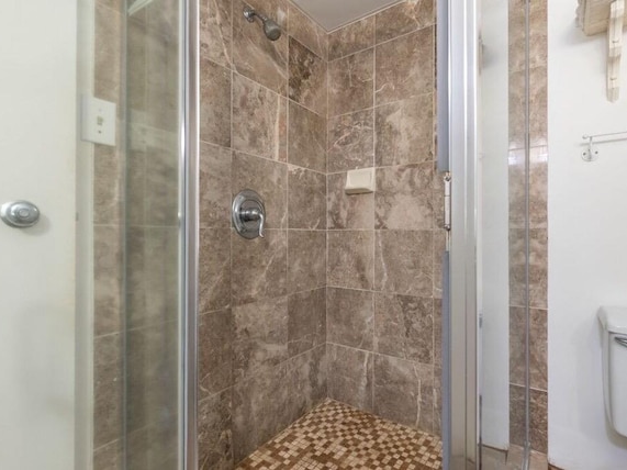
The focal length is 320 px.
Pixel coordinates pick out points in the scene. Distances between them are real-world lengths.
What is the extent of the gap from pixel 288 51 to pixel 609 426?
1997mm

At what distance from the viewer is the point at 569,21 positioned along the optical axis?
3.99ft

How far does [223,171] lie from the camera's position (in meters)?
1.24

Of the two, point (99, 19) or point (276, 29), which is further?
point (276, 29)

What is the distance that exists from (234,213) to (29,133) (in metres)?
0.68

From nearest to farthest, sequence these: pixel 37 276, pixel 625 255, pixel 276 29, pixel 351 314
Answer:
pixel 37 276 → pixel 625 255 → pixel 276 29 → pixel 351 314

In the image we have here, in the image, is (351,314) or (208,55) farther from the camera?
(351,314)

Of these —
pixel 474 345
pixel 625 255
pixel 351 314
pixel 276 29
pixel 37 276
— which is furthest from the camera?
pixel 351 314

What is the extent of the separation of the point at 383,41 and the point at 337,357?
1664 millimetres

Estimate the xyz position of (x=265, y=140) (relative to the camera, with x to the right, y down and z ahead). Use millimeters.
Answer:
(-217, -424, 1424)

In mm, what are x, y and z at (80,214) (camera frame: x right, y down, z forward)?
(-539, -47, 733)

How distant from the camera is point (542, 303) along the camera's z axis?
1.25 meters

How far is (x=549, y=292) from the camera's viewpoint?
1.24 meters

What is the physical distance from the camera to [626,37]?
3.66ft

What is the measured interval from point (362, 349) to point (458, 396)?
3.84 feet

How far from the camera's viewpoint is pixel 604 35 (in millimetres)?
1156

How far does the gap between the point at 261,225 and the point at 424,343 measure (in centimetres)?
92

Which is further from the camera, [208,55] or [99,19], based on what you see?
[208,55]

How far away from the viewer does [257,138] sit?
139cm

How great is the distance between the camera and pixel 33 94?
67 cm

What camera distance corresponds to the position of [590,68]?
1.18 meters

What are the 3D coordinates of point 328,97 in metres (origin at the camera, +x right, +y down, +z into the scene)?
(0.08, -0.77, 1.78)

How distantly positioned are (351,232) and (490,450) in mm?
1145
